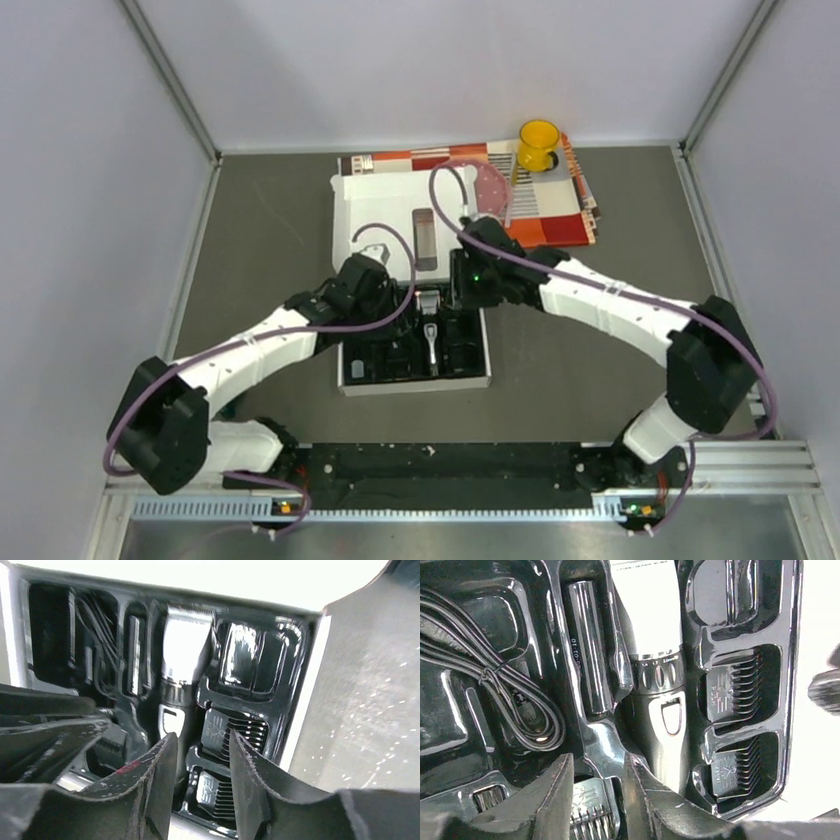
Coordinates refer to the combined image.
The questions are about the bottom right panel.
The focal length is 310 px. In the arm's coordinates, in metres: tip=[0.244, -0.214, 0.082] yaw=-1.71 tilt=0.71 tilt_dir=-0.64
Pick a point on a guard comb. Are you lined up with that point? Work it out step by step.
Guard comb: at (591, 823)
Going straight down, the gripper lands at: (585, 750)
Error right in the image ≈ 0.005 m
Error up in the image ≈ -0.049 m
Image right, in the arm's axes = (cos(yaw), sin(yaw)) = (cos(-1.71), sin(-1.71)) = (-0.139, -0.990)
Image up, in the arm's axes = (-sin(yaw), cos(yaw)) = (0.990, -0.139)
Move = error right × image right + error up × image up = 0.005 × (-0.139, -0.990) + (-0.049) × (0.990, -0.139) = (-0.049, 0.002) m
New position = tip + move = (0.244, -0.214) + (-0.049, 0.002) = (0.195, -0.212) m
Length of the move = √((-0.049)² + 0.002²) = 0.049 m
Lined up (within 0.02 m)? 0.049 ≥ 0.02, so no
